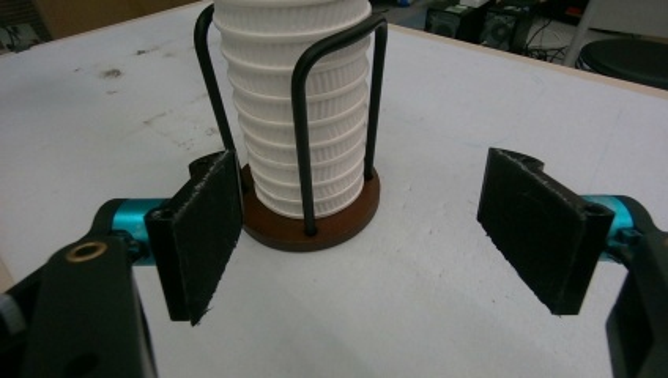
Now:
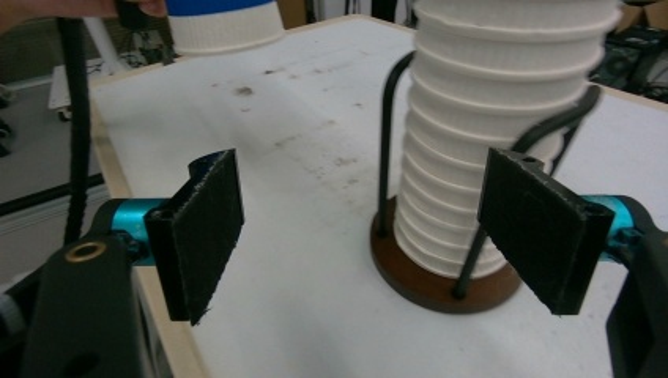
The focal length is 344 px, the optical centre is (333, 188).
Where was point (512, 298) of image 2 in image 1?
[365, 228]
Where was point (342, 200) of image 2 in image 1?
hidden
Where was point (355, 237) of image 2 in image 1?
hidden
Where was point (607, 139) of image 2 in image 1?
[460, 85]
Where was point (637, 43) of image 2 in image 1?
[512, 10]
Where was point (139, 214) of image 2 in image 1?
on the gripper
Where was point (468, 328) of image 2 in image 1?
[323, 261]
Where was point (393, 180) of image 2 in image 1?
[263, 141]
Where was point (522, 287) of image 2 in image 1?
[375, 218]
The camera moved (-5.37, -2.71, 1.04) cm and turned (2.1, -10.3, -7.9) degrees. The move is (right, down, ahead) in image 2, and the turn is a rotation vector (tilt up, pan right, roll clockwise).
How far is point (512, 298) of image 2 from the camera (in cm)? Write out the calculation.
In image 1: (365, 228)
Lens distortion: small
With the camera's turn undone = (365, 228) rotated by (-2.1, 10.3, 7.9) degrees = (422, 251)
Shift in x = 422 - 512 = -90 px
Pixels from centre = 422 - 333 = 89 px
Depth = (focal length × move right - pixels from centre × move ahead) / shift = (344 × (-5.37) - 89 × 1.04) / (-90) = (-1847.28 - 92.56) / (-90) = -1939.84 / (-90) = 21.6 cm
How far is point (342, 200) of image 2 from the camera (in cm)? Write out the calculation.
In image 1: hidden, so can't triangulate
Depth ≈ 28.6 cm
